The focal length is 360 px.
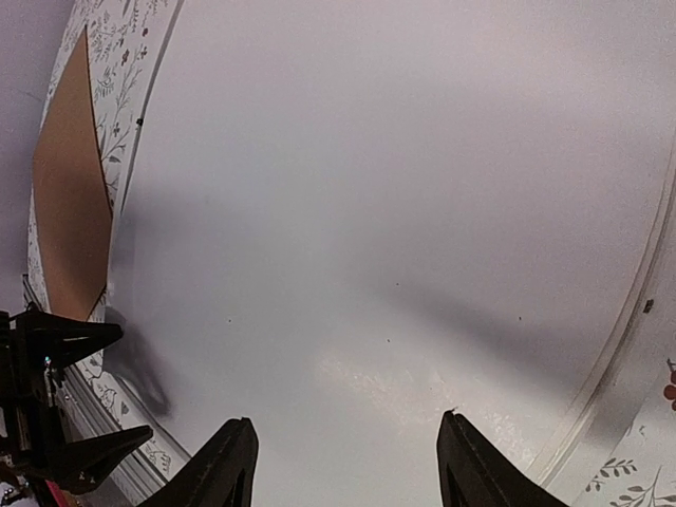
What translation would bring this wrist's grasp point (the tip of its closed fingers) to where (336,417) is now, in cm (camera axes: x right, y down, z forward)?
(-0.3, 2.6, 6.5)

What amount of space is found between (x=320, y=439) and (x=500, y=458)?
118mm

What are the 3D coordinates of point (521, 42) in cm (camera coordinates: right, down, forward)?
(7.1, -8.2, 11.3)

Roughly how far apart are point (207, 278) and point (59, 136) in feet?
1.351

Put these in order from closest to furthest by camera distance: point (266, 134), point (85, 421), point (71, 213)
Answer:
point (266, 134) → point (71, 213) → point (85, 421)

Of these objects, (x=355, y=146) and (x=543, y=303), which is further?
(x=355, y=146)

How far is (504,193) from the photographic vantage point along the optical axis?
4.77 inches

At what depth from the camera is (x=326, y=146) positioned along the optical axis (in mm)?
160

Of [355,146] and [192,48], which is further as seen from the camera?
[192,48]

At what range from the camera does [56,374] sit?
419mm

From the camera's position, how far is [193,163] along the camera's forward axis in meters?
0.210

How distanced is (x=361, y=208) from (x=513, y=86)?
0.080m

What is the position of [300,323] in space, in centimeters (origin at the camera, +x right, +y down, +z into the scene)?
(-1.9, 3.4, 16.8)

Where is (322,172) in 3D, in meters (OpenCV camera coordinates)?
(-0.008, -0.036, 0.161)

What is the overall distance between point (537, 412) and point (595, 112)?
0.375ft

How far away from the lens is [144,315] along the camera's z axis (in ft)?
0.803

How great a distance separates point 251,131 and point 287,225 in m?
0.058

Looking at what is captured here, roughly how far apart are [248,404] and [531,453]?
148mm

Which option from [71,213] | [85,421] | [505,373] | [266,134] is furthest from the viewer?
[85,421]

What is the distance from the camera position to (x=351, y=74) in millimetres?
152

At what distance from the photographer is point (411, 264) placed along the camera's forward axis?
141 mm

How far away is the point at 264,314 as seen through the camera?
0.588 feet

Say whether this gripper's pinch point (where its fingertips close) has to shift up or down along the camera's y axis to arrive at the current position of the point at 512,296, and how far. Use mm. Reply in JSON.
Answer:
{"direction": "up", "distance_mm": 36}

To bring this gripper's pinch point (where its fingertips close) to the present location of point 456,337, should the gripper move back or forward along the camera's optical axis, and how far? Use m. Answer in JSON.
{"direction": "forward", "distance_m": 0.039}

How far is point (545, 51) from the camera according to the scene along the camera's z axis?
108 mm

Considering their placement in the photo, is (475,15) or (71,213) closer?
(475,15)

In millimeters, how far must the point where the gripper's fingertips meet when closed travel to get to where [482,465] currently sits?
42
